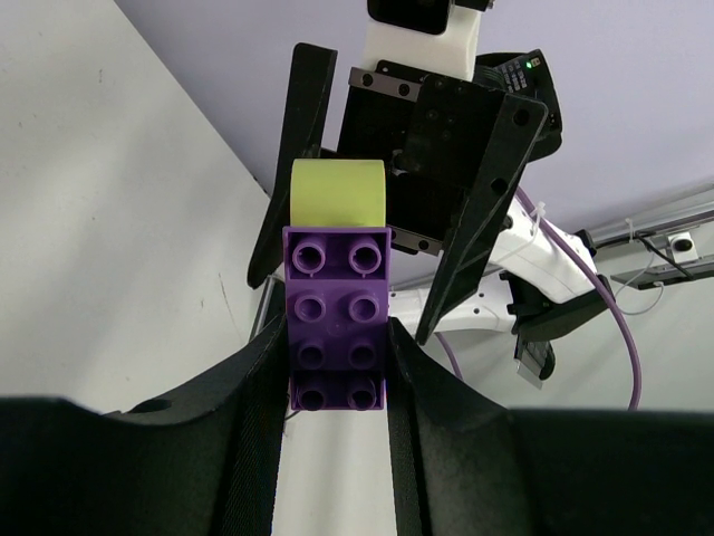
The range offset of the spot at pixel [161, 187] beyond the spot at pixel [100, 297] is 4.5 inches.
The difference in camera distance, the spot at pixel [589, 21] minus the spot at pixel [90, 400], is 7.1 inches.
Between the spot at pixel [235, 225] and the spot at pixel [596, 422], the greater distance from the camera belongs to the spot at pixel [235, 225].
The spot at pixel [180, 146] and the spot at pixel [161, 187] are 3.2 inches apart.
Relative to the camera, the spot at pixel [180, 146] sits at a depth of 22.8 inches.
